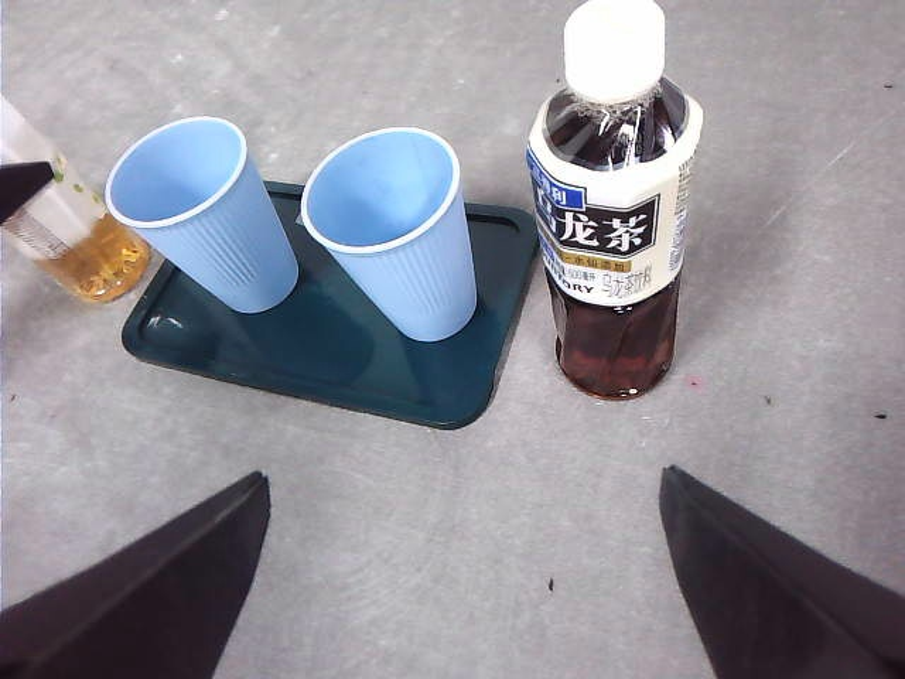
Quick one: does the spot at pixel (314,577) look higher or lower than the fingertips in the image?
Lower.
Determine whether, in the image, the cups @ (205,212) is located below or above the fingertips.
Above.
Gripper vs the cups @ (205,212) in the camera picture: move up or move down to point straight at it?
Up.
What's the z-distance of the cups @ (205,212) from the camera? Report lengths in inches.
13.5 inches.
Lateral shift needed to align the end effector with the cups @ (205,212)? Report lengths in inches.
5.5 inches to the left.
